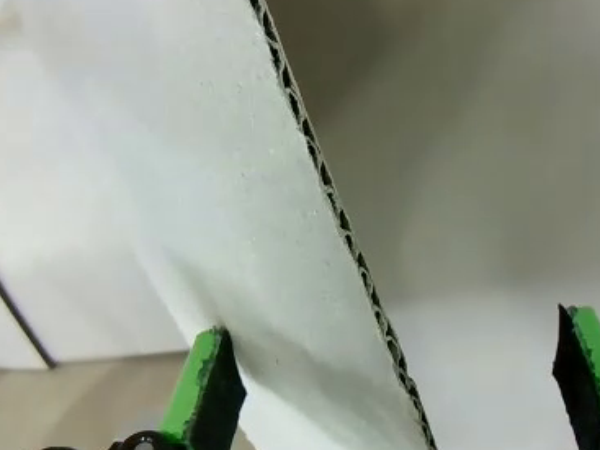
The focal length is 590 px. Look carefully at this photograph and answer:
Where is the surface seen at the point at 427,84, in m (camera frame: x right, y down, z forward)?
(0.052, -0.058, 0.234)

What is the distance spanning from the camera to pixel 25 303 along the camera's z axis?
15.10 inches

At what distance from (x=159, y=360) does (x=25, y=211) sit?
0.124 m

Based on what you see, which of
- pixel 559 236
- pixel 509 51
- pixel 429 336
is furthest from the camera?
pixel 429 336

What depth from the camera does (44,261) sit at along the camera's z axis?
35.2 cm

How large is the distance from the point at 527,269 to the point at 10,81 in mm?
283

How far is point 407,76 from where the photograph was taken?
9.24 inches

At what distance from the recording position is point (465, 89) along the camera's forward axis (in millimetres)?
231

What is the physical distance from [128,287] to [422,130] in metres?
0.198

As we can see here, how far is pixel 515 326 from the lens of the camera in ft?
0.943

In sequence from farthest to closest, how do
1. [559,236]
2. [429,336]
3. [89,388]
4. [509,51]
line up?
[89,388] → [429,336] → [559,236] → [509,51]

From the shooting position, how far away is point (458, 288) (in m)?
0.283

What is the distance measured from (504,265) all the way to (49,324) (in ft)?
0.988

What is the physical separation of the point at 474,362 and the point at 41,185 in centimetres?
26.2

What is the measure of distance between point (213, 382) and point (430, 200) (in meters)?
0.159

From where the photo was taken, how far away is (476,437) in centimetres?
33.9

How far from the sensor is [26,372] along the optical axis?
0.421m

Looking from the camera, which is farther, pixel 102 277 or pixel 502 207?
pixel 102 277

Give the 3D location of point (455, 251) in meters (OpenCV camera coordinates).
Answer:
(0.073, 0.013, 0.273)

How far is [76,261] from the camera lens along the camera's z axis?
34.3 centimetres

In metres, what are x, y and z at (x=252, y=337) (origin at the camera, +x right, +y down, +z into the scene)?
(-0.012, 0.028, 0.143)

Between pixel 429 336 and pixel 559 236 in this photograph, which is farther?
pixel 429 336
